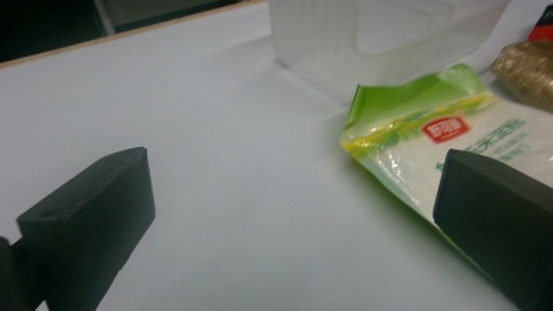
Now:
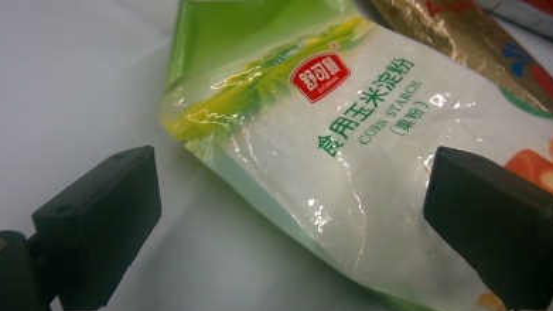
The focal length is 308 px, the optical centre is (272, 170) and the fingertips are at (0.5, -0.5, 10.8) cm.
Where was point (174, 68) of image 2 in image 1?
[350, 119]
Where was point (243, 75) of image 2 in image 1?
[389, 125]
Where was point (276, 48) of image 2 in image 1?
[414, 112]
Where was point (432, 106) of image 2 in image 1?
[532, 148]
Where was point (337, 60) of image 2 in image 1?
[460, 120]
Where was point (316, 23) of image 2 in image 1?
[448, 99]
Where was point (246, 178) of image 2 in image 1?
[385, 177]
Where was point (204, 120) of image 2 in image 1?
[363, 145]
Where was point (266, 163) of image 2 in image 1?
[398, 170]
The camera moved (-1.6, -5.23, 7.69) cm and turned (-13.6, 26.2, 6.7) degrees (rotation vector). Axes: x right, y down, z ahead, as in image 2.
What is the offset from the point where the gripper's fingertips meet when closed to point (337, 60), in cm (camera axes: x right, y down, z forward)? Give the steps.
Same point in image 1: (460, 120)
Lens distortion: small
With the camera's turn undone = (460, 120) rotated by (13.6, -26.2, -6.7) degrees = (296, 40)
Disparity in x = 296 − 337 = -41 px
Pixels from centre = 296 − 272 = 24 px
Depth = (focal length × move right − pixels from centre × move ahead) / disparity = (308 × (-1.6) − 24 × 7.69) / (-41) = (-492.8 − 184.56) / (-41) = -677.36 / (-41) = 16.5 cm
Right of the camera = (x − centre x) × depth / focal length = (337 − 272) × 16.5 / 308 = 3.5 cm
Down from the camera = (y − centre y) × depth / focal length = (60 − 170) × 16.5 / 308 = -5.9 cm
Offset = (right, down, depth) − fingertips = (3.5, -5.9, 16.5) − (0.5, -0.5, 10.8) = (3.0, -5.4, 5.7) cm
Between the fingers? no
